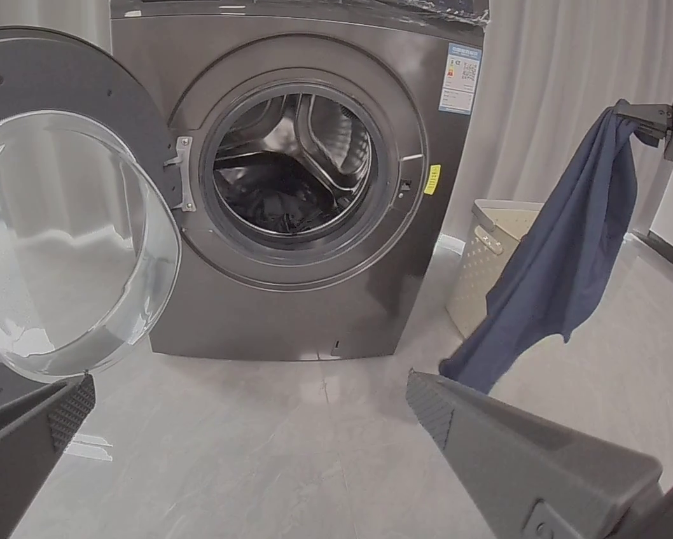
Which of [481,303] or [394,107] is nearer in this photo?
[394,107]

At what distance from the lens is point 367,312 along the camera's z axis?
73.9 centimetres

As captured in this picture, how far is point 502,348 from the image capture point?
0.533 m

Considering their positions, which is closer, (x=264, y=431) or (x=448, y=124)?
(x=448, y=124)

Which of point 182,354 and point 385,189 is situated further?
point 182,354

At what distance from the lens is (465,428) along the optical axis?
0.087 meters

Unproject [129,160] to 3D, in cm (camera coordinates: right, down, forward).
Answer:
(-21.9, -11.5, 29.2)

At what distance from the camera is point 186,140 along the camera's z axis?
1.458 ft

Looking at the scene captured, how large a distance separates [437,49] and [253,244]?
0.450 meters

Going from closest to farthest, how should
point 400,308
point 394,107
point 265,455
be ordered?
1. point 394,107
2. point 265,455
3. point 400,308

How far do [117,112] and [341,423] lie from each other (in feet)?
2.295

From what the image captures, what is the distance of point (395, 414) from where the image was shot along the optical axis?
73.8 cm

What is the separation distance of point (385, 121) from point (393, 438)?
61.8cm

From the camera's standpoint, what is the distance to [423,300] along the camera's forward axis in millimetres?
1099

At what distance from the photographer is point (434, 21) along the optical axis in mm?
419

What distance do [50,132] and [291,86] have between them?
334 mm

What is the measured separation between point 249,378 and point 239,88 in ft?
1.999

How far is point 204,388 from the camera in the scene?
68.4 centimetres

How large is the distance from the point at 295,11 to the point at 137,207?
0.342 metres

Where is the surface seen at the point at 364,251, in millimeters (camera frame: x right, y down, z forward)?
(53, -34, 645)

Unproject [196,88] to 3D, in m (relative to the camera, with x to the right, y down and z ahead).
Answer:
(-0.195, -0.265, 0.403)

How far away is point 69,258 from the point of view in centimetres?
26.9

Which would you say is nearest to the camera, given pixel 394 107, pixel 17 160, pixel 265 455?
pixel 17 160
